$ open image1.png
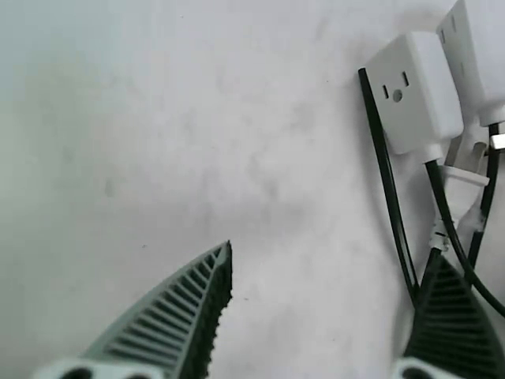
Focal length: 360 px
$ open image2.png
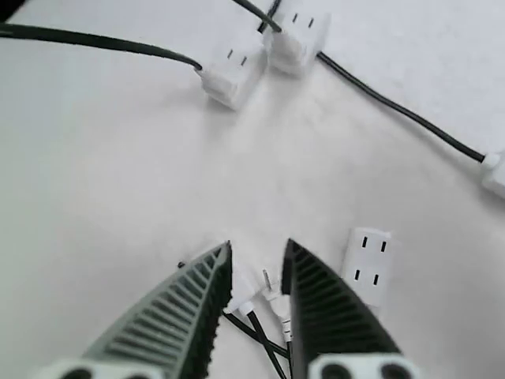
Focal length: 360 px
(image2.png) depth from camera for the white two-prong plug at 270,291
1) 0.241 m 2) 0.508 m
1
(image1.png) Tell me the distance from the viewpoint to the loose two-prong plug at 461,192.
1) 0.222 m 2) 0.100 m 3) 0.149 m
3
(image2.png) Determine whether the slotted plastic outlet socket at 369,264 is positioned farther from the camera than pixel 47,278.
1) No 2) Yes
1
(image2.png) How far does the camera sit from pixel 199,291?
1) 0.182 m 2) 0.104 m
2
